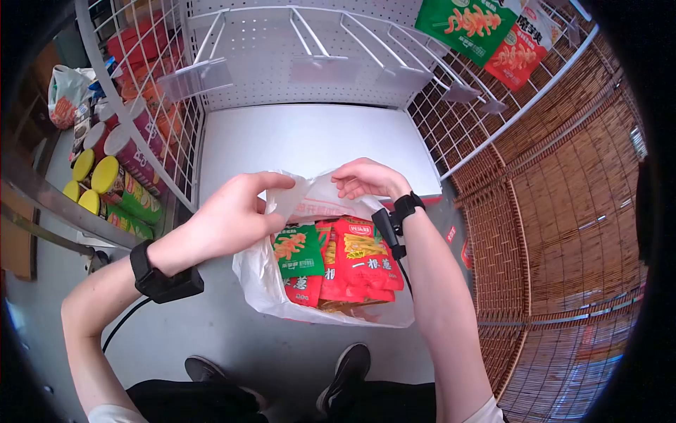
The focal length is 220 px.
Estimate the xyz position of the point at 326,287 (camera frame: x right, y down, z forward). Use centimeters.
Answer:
(0.5, 15.2, 41.6)

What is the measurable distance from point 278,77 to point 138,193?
1.489ft

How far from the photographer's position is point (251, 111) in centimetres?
58.2

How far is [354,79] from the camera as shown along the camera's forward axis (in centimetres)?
57.1

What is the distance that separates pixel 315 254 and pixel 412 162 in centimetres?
43.8

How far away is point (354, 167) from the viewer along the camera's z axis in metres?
0.38

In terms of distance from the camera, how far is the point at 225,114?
0.56 meters

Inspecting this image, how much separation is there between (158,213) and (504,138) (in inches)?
41.00

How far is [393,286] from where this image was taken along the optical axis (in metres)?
0.42

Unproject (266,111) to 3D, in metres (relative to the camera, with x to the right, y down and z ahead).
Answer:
(-0.176, -0.304, 0.591)

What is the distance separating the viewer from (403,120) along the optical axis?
26.99 inches

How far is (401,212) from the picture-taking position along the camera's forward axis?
1.062ft

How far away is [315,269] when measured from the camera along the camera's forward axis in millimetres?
405

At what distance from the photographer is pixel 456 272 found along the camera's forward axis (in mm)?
216

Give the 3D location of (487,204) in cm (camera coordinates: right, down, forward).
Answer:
(61.3, -2.6, 64.1)

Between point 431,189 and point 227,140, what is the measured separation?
0.62m

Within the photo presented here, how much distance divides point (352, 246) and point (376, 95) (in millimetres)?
528

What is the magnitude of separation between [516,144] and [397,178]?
557 millimetres
